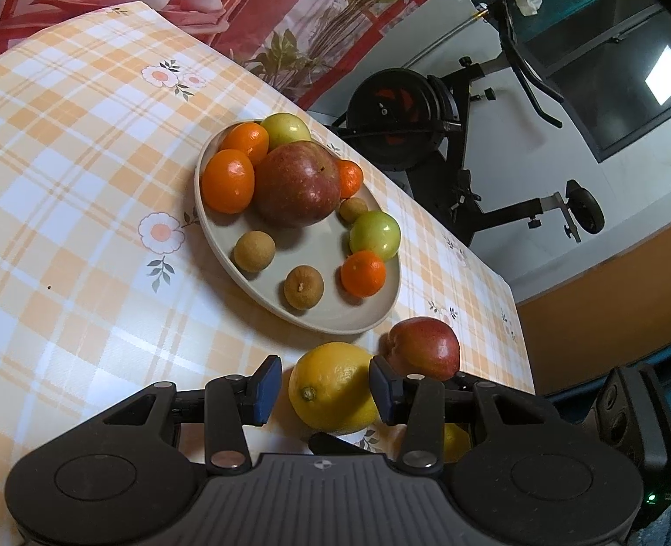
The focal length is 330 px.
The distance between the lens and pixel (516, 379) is 473 millimetres.
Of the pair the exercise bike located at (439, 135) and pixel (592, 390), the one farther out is the exercise bike located at (439, 135).
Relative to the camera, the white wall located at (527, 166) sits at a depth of 1229 millimetres.
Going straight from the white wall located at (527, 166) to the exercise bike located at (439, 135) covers 455 millimetres.
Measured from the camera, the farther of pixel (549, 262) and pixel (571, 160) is pixel (549, 262).
